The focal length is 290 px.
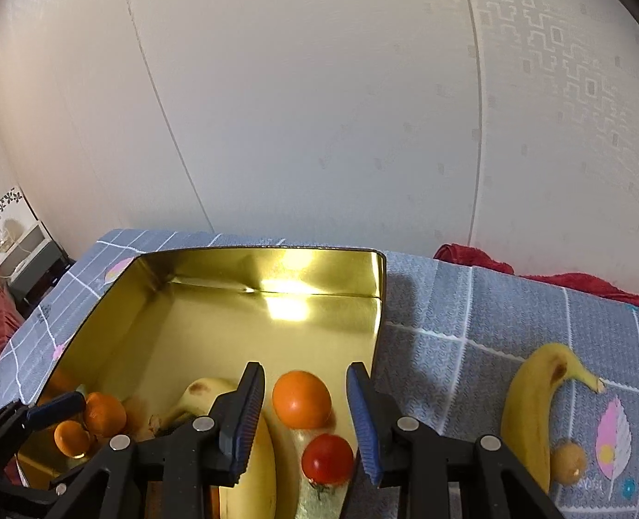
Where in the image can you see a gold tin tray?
(376, 295)

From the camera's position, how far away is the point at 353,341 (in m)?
0.206

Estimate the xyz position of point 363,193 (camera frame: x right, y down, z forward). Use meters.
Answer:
(0.047, -0.071, 0.296)

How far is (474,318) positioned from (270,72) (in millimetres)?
295

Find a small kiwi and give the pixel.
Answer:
(568, 462)

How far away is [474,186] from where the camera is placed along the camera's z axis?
0.763ft

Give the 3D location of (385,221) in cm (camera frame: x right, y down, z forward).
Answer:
(7.2, -4.2, 30.5)

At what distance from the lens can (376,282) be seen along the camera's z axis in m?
0.216

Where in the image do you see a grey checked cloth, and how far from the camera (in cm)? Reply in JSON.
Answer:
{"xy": [450, 322], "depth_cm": 20.1}

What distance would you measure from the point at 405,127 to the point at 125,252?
1.519 ft

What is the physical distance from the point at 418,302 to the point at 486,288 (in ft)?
0.220

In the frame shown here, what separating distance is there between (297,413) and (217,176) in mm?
334

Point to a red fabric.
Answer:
(588, 283)

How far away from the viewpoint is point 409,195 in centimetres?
27.2

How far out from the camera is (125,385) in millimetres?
200

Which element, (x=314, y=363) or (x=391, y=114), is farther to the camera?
(x=391, y=114)

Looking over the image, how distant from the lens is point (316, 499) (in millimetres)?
119

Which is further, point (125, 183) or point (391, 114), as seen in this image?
point (125, 183)

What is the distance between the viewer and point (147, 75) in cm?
28.6

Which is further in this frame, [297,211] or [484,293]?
[297,211]

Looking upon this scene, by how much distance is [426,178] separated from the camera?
0.253 meters

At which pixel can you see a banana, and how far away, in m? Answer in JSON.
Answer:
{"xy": [531, 406], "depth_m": 0.113}
